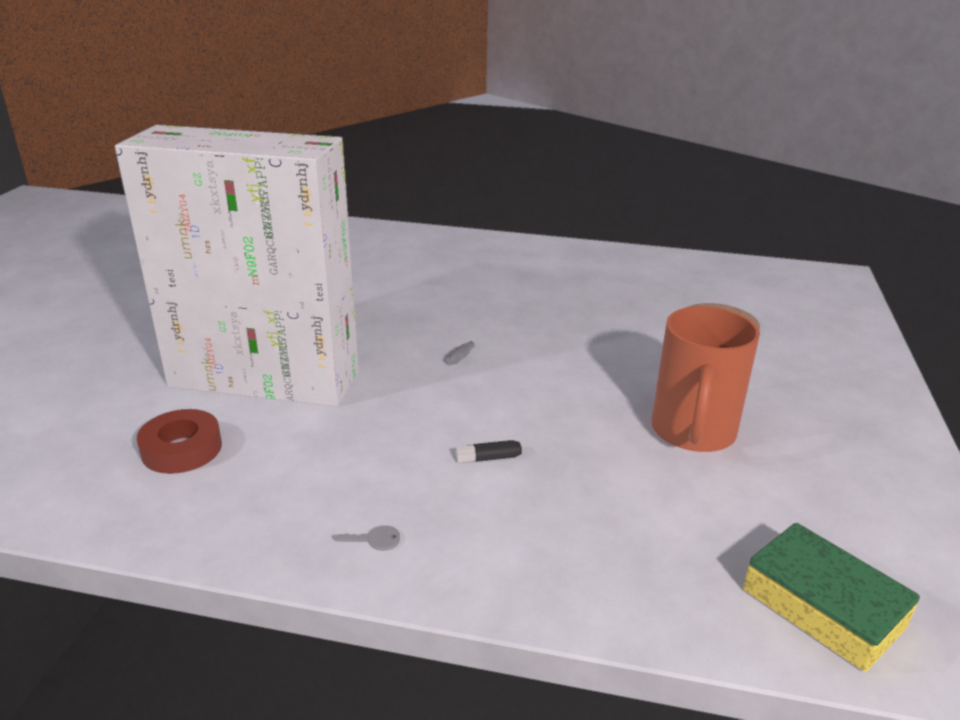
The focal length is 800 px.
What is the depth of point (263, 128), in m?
4.166
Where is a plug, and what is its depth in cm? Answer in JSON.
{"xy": [489, 451], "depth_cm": 65.8}
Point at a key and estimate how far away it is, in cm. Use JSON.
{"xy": [375, 538], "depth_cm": 58.0}
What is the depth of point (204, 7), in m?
3.713
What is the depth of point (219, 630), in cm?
150.4
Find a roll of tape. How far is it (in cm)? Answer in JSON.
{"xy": [182, 452], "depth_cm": 63.6}
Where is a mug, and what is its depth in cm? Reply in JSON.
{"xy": [705, 375], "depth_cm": 62.1}
